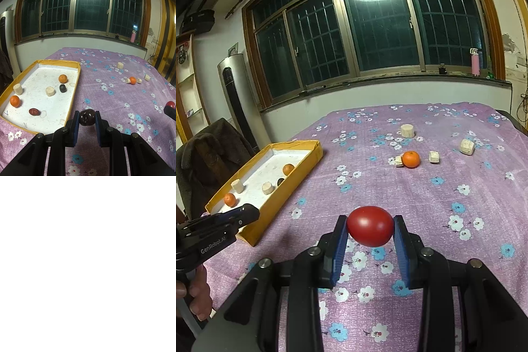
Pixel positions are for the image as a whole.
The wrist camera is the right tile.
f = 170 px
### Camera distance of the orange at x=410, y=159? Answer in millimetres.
302

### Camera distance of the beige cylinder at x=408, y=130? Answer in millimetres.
410

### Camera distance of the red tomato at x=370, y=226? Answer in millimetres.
97

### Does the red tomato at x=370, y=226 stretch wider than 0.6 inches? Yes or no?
Yes

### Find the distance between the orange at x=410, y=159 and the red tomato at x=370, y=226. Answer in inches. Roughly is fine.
9

